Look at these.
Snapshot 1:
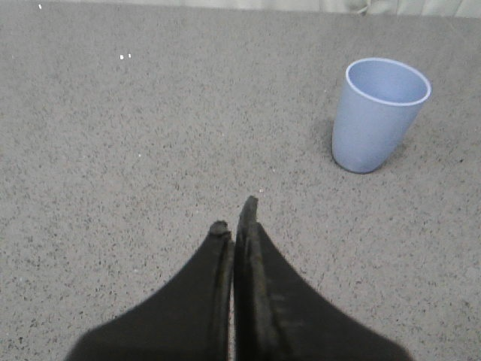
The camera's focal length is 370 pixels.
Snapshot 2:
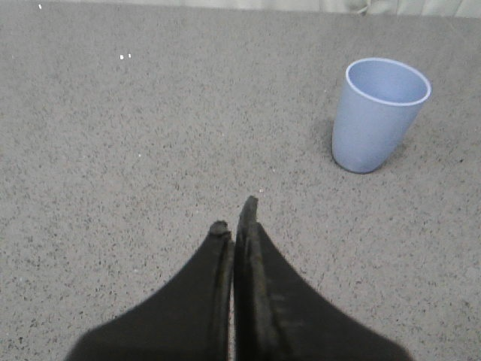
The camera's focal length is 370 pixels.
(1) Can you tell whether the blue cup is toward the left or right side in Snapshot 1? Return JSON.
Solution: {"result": "right"}
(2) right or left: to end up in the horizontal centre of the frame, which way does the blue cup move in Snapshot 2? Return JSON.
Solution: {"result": "left"}
